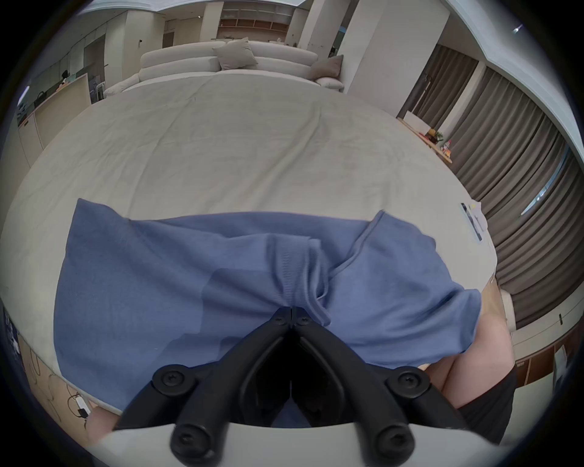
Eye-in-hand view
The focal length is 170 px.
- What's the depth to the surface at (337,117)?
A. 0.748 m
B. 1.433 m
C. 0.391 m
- C.
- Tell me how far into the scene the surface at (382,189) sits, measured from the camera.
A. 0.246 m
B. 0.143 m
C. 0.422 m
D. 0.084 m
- A.
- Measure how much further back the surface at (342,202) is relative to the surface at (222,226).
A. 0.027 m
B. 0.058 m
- B.
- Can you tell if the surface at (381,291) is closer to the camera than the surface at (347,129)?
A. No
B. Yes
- B.
